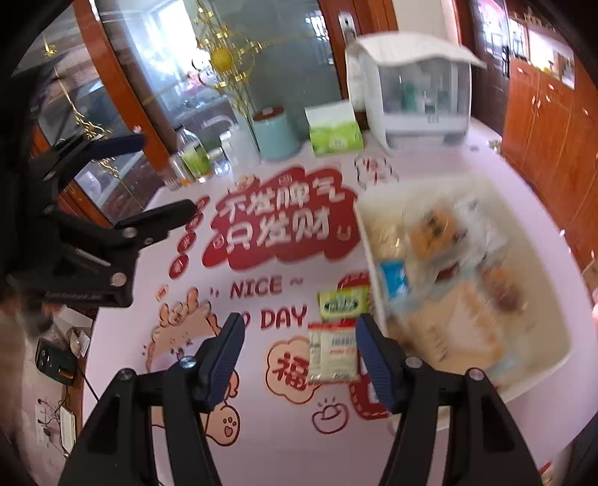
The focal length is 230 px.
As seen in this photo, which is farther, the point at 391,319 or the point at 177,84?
the point at 177,84

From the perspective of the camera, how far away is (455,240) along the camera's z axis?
0.238 meters

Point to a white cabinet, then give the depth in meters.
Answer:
[415,88], 0.344 meters

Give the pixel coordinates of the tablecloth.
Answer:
(262, 441)

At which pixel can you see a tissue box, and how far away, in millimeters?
(335, 129), 495 millimeters

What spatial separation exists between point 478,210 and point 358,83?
42.0 centimetres

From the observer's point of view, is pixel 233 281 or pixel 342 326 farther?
pixel 233 281

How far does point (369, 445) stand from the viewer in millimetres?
190

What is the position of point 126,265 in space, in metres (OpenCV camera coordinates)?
(-0.095, 0.005, 0.099)

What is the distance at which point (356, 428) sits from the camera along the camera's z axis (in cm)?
20.8

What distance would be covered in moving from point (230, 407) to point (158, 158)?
2.538 ft

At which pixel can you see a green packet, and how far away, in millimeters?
(342,305), 290 millimeters

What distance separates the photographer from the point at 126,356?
0.337m

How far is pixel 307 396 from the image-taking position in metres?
0.246

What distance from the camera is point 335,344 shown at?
0.265 metres

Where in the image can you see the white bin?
[553,359]

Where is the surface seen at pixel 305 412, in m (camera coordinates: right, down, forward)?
(0.008, 0.191, 0.234)

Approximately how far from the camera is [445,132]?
391mm

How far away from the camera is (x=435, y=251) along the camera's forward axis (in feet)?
0.855

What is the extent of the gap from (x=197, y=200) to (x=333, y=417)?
595mm

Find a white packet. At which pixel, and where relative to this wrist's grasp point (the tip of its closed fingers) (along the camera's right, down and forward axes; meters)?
[333, 353], offset (0.039, 0.080, 0.129)

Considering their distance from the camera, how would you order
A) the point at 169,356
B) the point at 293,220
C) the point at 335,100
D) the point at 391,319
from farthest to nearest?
the point at 335,100 > the point at 293,220 > the point at 169,356 > the point at 391,319

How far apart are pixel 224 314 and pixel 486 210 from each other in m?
0.470
